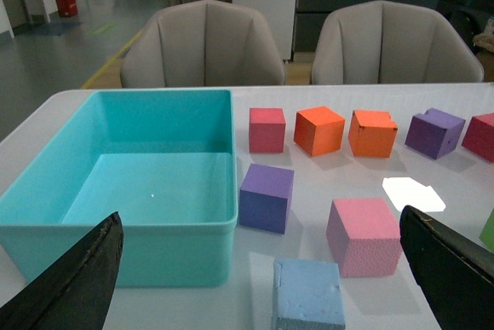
Question: fingertips to the blue block @ (307, 298), forward component along the gripper's pointing direction only? I need it in centimetres. Reply in plain English.
Answer: Roughly 10.1 cm ahead of the tips.

Question: Is the blue block @ (307, 298) higher or lower than the gripper's aim point in the wrist camera, and by what distance? I need it in centimetres. Reply in plain English.
Answer: Should be 19.0 cm down.

Question: how far left or right do the fingers have to go to be in line with the pink block @ (362, 233)
I need it in centimetres. Reply in plain English.
Answer: 13.5 cm right, roughly.

Question: How far is the blue block @ (307, 298) displaced sideways from the gripper fingers? I need it in centimetres. Reply in plain English.
Answer: Best guess: 6.4 cm right.

Question: Is the pink block @ (362, 233) beyond where the jaws end up after a 9 cm advance along their pointing direction?
Answer: Yes

